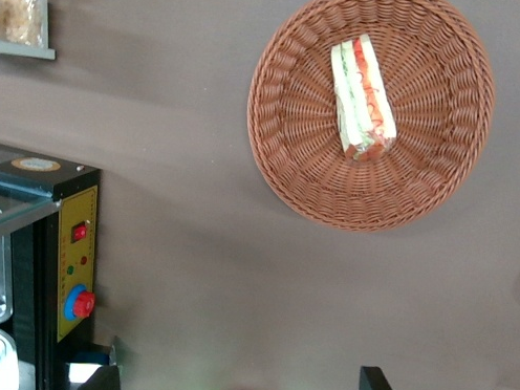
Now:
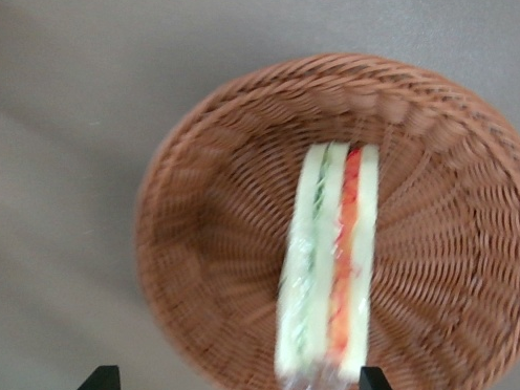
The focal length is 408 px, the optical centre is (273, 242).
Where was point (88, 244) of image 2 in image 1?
[214, 170]
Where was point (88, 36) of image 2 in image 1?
[193, 39]
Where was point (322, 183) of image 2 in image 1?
[344, 60]
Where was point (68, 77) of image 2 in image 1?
[185, 66]
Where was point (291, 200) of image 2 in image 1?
[330, 88]
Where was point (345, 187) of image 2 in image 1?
[357, 57]
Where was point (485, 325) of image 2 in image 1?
[466, 119]
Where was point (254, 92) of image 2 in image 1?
[295, 23]
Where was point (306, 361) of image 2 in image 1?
[365, 134]
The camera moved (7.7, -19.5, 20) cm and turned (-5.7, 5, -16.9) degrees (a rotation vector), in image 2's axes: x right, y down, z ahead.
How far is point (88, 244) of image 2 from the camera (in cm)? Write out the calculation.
Match in image 1: (214, 170)
Lens distortion: small
Without the rotation = (214, 170) rotated by (5.7, -5, 16.9) degrees = (206, 106)
Shift in y = 106 - 244 = -138 px
Pixels from centre = 106 - 242 = -136 px
Depth = (focal length * move down - pixels from centre * move ahead) / shift = (408 * (-19.5) - (-136) * 20) / (-138) = (-7956 - (-2720)) / (-138) = -5236 / (-138) = 37.9 cm
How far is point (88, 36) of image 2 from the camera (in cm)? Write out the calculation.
Match in image 1: (193, 39)
Lens distortion: small
Without the rotation = (193, 39) rotated by (5.7, -5, 16.9) degrees = (224, -39)
Shift in x = 224 - 88 = 136 px
Pixels from centre = 224 - 273 = -49 px
Depth = (focal length * move right - pixels from centre * move ahead) / shift = (408 * 7.7 - (-49) * 20) / 136 = (3141.6 - (-980)) / 136 = 4121.6 / 136 = 30.3 cm
